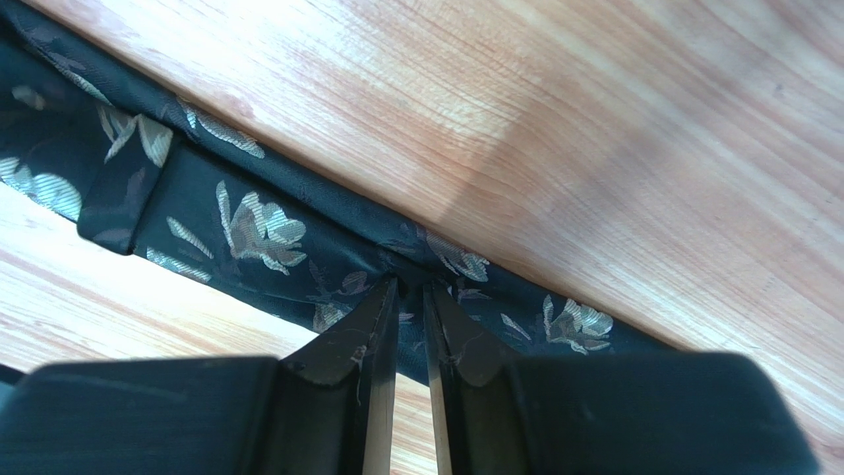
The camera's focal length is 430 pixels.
1. Exercise: find the lateral displacement from the fingertips to the fabric at (x=180, y=193).
[A] 2.9 inches left
[B] 2.9 inches right
A
2. How far does the camera sit from the fabric at (x=180, y=193)?
[A] 10.6 inches
[B] 5.3 inches
[C] 21.4 inches
[D] 2.6 inches
B
